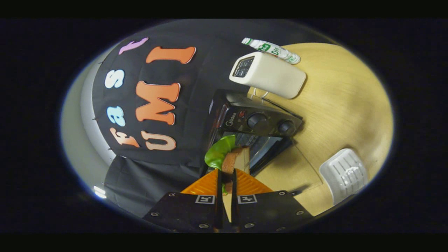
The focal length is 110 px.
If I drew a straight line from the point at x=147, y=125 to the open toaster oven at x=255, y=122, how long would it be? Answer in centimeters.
roughly 68.9 cm
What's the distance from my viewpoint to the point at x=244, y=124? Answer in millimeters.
roughly 203 mm
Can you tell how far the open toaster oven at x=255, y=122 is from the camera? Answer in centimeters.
roughly 19.3 cm
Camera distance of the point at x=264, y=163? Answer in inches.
roughly 13.0 in
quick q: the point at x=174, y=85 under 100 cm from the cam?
yes
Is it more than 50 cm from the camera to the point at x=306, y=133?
no
